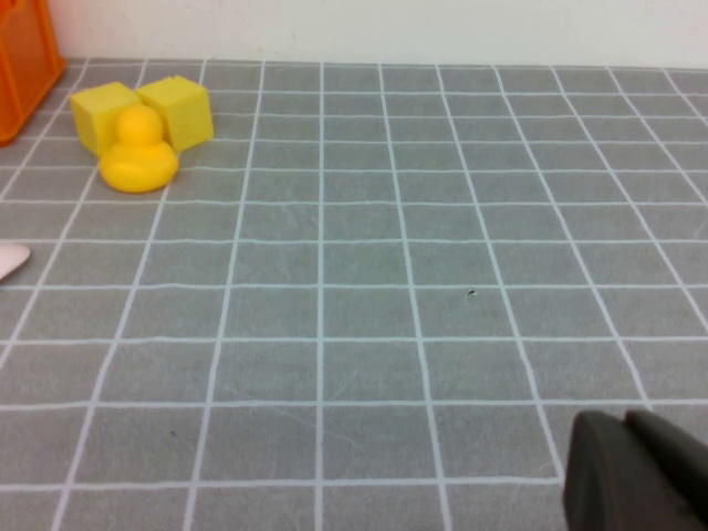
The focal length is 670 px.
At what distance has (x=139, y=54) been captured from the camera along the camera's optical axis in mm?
554

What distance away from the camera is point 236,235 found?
0.389 m

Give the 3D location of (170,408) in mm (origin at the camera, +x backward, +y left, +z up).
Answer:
(-296, 79, -56)

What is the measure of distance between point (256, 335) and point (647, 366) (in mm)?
193

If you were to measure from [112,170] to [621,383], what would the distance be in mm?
306

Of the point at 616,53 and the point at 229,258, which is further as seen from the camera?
the point at 616,53

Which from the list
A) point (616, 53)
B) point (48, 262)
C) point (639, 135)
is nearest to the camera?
point (48, 262)

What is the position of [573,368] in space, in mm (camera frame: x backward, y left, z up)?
(-328, -108, -43)

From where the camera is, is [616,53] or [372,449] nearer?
[372,449]

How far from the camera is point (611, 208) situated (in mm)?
433

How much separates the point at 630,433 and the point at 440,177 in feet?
1.173

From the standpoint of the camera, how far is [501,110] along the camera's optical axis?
526 millimetres

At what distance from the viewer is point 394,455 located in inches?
11.19

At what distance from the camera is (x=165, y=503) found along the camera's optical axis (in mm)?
262

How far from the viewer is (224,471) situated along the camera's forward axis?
27.4cm

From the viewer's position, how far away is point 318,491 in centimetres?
27.0

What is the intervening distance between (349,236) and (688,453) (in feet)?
1.007

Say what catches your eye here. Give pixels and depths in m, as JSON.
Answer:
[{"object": "table", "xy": [365, 278], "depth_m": 0.368}]
